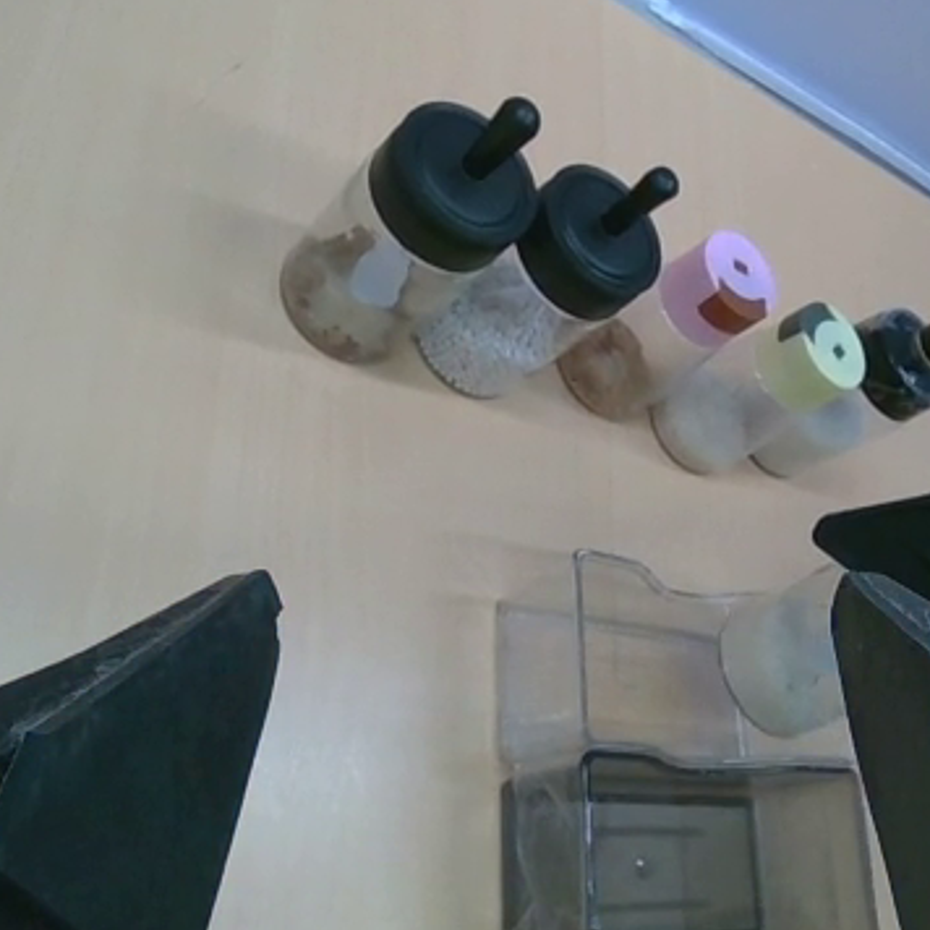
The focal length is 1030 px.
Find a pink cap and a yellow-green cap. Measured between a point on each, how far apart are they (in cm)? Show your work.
Pink cap: at (719, 288), depth ≈ 46.0 cm
Yellow-green cap: at (811, 359), depth ≈ 48.9 cm
Gap in the image plane ≈ 5.5 cm
Depth gap = 48.9 - 46.0 = 2.9 cm
Straight-line distance = √(gap in the image plane² + depth gap²) = √(5.5² + 2.9²) = 6.2 cm
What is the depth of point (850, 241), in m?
0.761
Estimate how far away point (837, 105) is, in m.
0.827
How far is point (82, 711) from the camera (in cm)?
9.6
